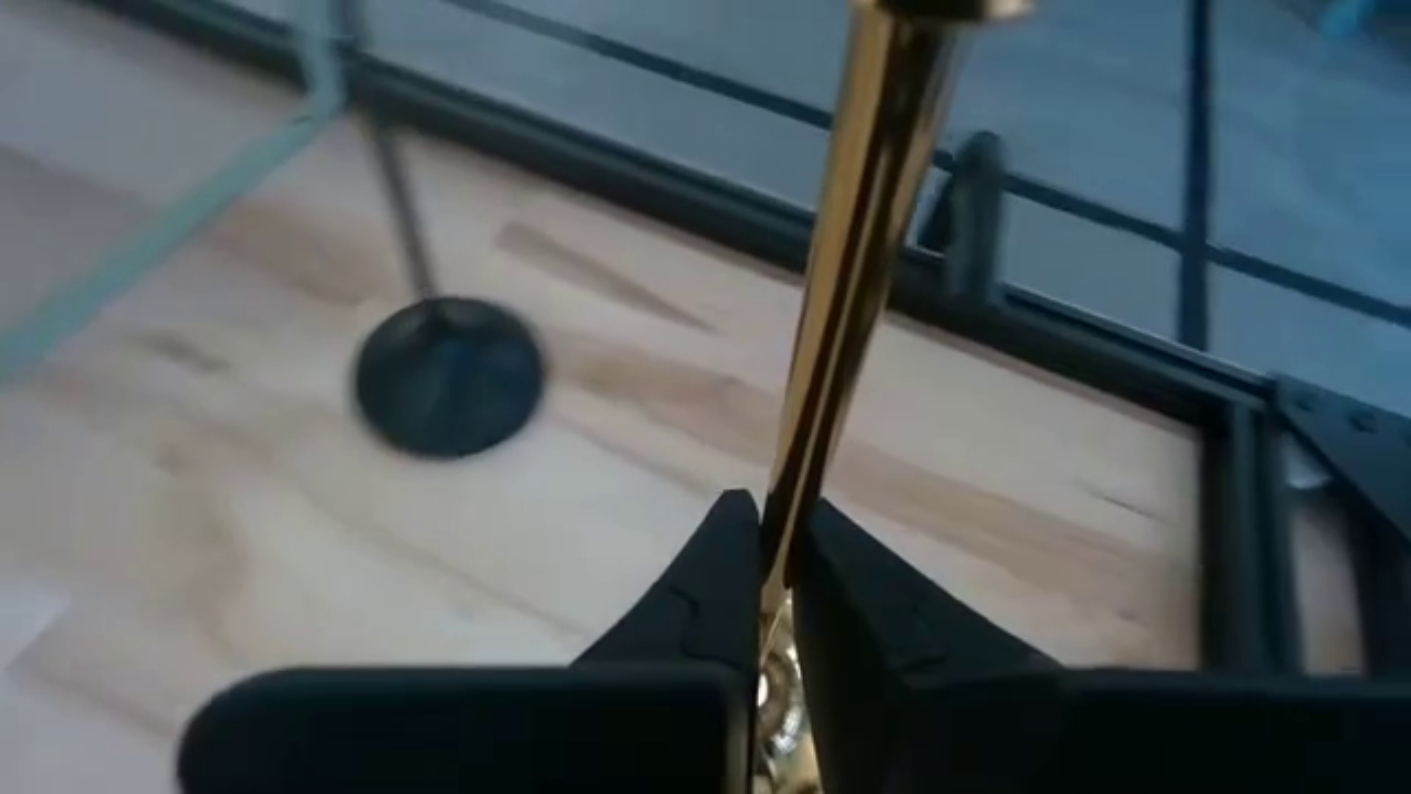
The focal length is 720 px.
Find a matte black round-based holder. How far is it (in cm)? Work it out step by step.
Location: (448, 378)
Edge pixels: (353, 377), (543, 377)
Apparent size = 543 − 353 = 190 px
Physical size ≈ 6.6 cm
Distance = focal length × physical size / apparent size = 720 × 6.6 / 190 = 25.0 cm
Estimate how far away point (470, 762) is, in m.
0.037
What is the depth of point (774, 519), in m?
0.090
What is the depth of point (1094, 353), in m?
0.283
